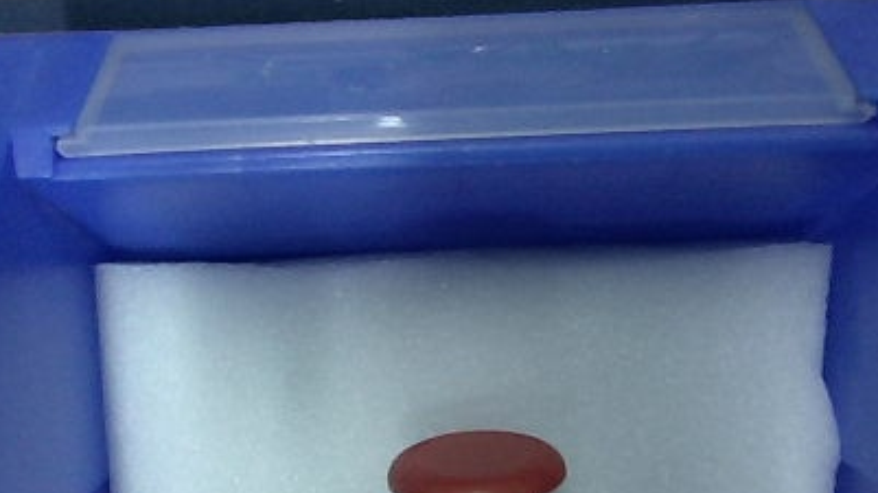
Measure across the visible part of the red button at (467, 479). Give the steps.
Physical size ≈ 3.7 cm
Edges: (388, 479), (563, 479)
Size in pixels = 563 - 388 = 175 px
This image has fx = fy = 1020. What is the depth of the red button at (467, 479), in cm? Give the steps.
Distance = focal length × physical size / size in pixels = 1020 × 3.7 / 175 = 21.6 cm
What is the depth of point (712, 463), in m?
0.238
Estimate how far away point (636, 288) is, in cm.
23.3
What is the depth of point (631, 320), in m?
0.234
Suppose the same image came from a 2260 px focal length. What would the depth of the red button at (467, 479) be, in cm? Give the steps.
Distance = focal length × physical size / size in pixels = 2260 × 3.7 / 175 = 47.8 cm
